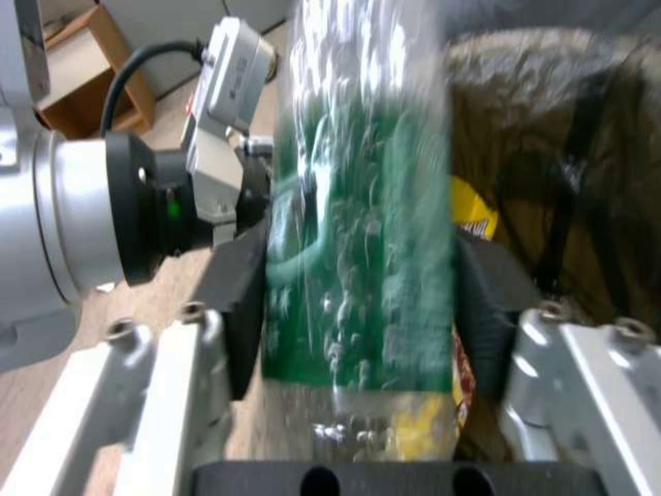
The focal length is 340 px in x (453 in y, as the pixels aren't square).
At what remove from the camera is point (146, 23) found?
4.226ft

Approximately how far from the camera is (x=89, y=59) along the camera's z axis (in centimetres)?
118.5

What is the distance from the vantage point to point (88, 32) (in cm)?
115.0

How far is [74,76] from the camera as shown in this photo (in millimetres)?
1195
